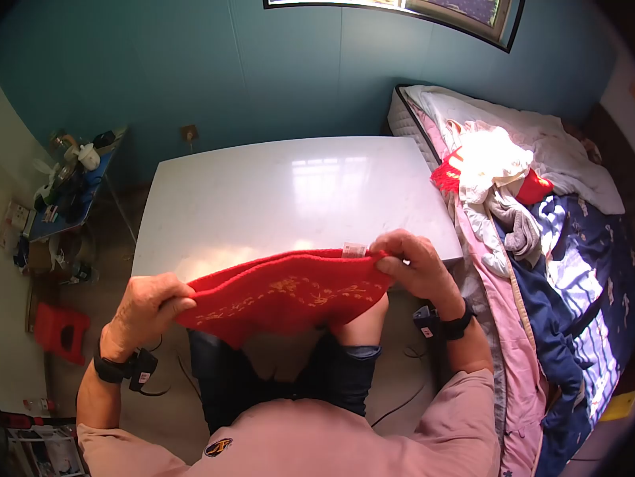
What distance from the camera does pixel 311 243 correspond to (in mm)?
616

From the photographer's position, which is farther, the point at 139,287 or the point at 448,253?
the point at 448,253

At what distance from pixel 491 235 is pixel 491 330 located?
249 millimetres

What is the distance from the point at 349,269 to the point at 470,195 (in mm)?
501

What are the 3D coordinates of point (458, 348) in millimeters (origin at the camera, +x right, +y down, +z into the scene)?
(222, 167, 302)

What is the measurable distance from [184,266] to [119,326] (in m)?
0.391

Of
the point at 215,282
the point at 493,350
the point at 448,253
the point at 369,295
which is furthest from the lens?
the point at 448,253

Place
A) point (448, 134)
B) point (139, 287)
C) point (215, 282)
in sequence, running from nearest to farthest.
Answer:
point (139, 287), point (215, 282), point (448, 134)

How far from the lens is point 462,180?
590 mm

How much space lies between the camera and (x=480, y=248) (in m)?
0.545

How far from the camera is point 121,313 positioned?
8.01 inches

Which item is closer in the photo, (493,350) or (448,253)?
(493,350)

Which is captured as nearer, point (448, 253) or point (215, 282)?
point (215, 282)

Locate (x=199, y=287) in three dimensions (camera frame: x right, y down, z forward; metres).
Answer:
(-0.145, 0.060, 0.271)

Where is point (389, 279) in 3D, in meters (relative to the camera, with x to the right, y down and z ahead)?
(0.096, 0.054, 0.310)

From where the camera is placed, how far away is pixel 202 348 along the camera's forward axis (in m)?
0.469

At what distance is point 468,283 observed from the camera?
23.09 inches

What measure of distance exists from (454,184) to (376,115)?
2.076 ft

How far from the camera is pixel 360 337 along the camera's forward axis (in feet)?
1.633

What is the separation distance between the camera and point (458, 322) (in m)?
0.302

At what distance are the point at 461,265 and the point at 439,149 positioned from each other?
36.9cm

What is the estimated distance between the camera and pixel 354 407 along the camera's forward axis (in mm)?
455

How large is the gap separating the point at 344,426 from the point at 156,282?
0.306 m
